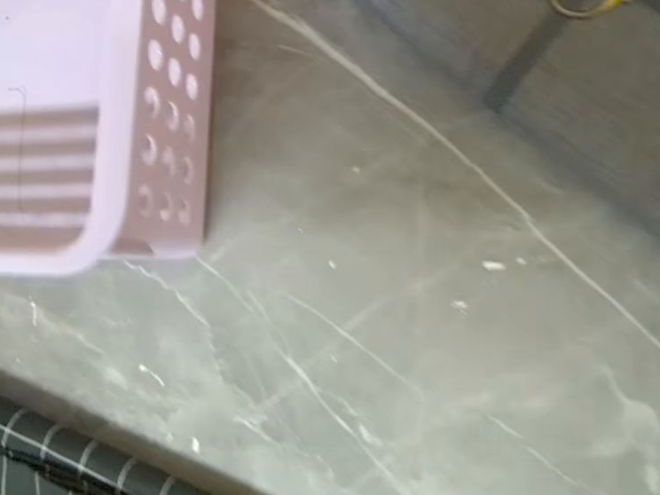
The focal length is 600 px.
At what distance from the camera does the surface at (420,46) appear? 8.4 in
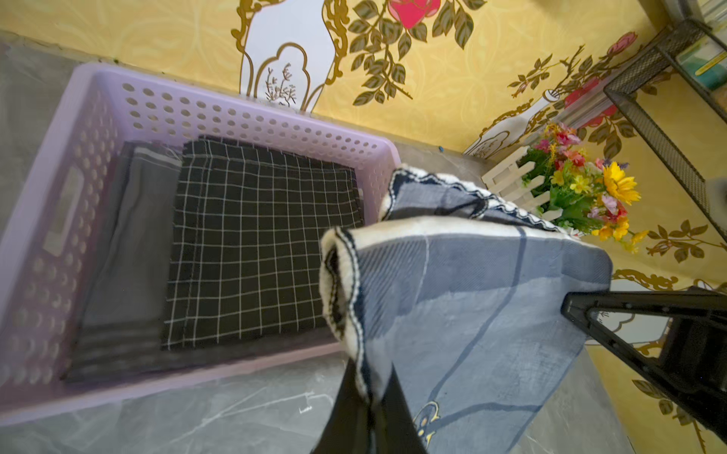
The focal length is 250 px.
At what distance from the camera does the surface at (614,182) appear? 16.6 in
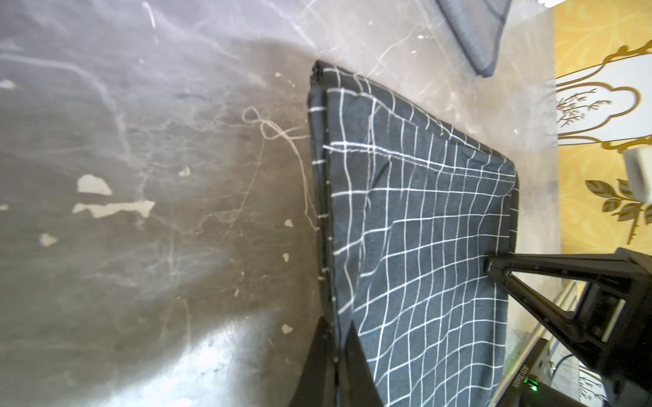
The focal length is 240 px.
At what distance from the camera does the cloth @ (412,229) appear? 6.2 in
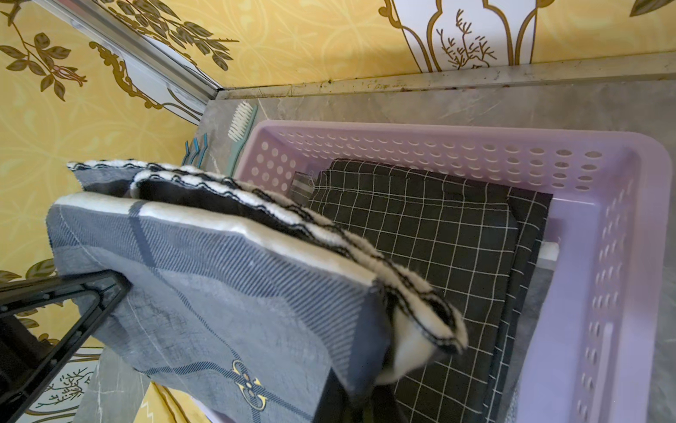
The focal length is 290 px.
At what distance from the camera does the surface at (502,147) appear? 7.7 in
